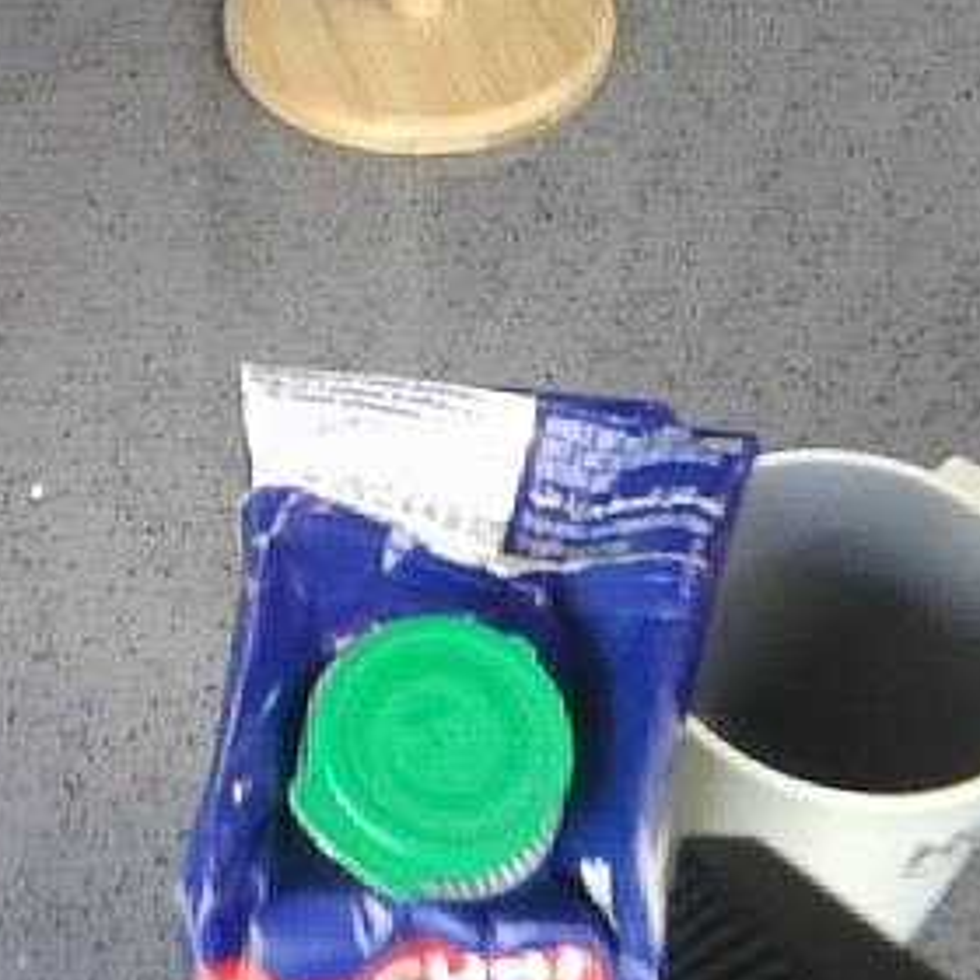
Question: To pick up the green cap seen at x=439, y=743, how wide is it across?
Answer: 31 mm

